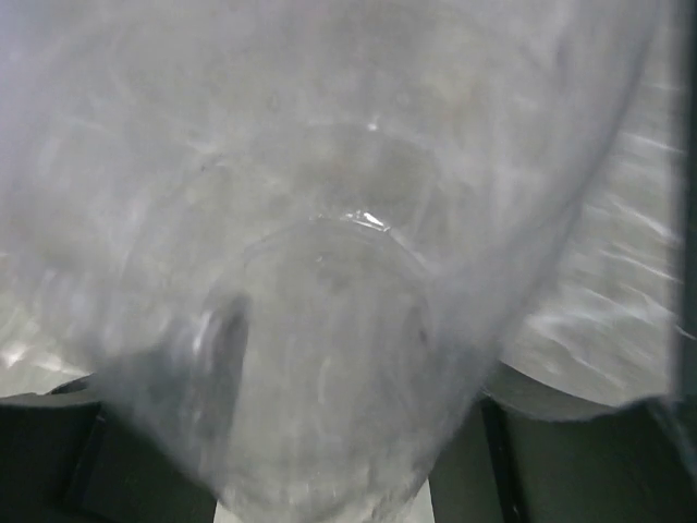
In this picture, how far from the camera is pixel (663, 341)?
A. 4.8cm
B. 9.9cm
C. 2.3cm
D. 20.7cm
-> D
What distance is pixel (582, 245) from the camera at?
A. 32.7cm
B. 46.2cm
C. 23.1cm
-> C
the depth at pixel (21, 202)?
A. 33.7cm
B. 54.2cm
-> A
